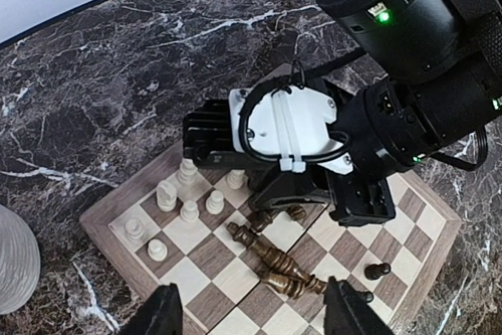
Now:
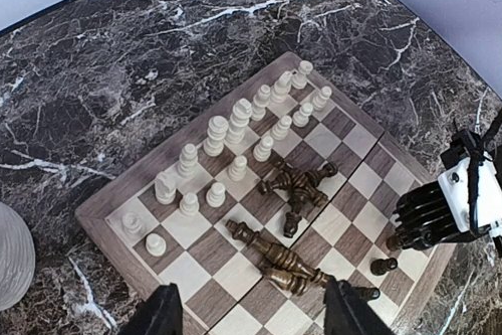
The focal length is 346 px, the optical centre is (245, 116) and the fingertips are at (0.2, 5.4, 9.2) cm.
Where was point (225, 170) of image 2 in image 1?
[224, 178]
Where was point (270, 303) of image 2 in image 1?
[267, 306]
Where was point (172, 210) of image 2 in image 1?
[173, 217]
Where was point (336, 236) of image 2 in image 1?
[331, 242]
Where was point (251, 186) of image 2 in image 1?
[249, 194]
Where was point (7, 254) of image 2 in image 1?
[14, 258]
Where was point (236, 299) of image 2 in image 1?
[234, 302]
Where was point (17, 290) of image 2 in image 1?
[23, 293]
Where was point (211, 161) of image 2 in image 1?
[210, 170]
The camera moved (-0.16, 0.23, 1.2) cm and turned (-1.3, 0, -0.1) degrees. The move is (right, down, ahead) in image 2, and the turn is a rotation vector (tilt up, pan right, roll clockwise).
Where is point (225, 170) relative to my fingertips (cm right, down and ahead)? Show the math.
Same point in image 1: (224, 178)
Lens distortion: small
Corrected for the turn = (224, 178) rotated by (1.3, 0, 0.1) degrees = (224, 170)
Parallax in x = 224 - 225 = -1 px, too small to triangulate
Depth by eye ≈ 30.1 cm
Right of the camera = (x - centre x) · depth / focal length = (225 - 245) · 30.1 / 346 = -1.7 cm
Down from the camera = (y - centre y) · depth / focal length = (170 - 116) · 30.1 / 346 = 4.7 cm
From the fingertips = (right, down, depth) - fingertips = (-1.7, 4.7, 30.1) - (0.2, 5.4, 9.2) = (-1.9, -0.7, 20.9) cm
If I closed now, would that point be between the fingertips? no
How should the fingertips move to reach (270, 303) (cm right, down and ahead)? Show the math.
Same point in image 1: (267, 306)
Lens distortion: too large to triangulate
Depth by eye ≈ 24.6 cm
Right of the camera ≈ 2.0 cm
Down from the camera ≈ 14.8 cm
From the fingertips = (right, down, depth) - fingertips = (2.0, 14.8, 24.6) - (0.2, 5.4, 9.2) = (1.8, 9.4, 15.4) cm
If I closed now, would that point be between the fingertips? no
